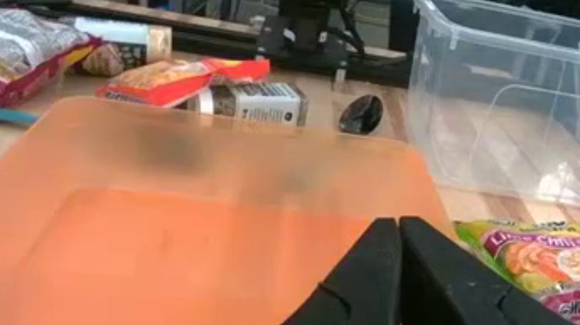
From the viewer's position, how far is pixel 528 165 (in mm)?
479

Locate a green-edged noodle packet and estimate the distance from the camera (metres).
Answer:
(579, 271), 0.329 metres

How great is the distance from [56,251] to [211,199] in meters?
0.12

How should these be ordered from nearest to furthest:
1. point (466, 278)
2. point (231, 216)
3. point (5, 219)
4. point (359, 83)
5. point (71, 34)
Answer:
point (466, 278)
point (5, 219)
point (231, 216)
point (71, 34)
point (359, 83)

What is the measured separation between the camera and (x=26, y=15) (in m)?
0.57

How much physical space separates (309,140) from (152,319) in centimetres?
17.6

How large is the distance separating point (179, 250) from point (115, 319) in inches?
2.71

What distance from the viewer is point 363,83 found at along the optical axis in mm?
731

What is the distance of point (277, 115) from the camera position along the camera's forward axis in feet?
1.74

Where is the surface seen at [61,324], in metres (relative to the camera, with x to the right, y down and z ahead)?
(-0.118, 0.084, 0.301)

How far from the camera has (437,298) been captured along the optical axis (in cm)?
7.4

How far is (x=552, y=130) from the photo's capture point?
1.500 feet

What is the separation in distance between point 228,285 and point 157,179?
0.13 m

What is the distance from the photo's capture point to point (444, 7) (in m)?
0.58

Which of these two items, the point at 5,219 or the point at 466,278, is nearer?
the point at 466,278

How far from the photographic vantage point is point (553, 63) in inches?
16.53

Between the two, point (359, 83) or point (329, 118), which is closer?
point (329, 118)

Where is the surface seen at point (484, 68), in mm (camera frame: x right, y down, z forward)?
(160, -78, 431)
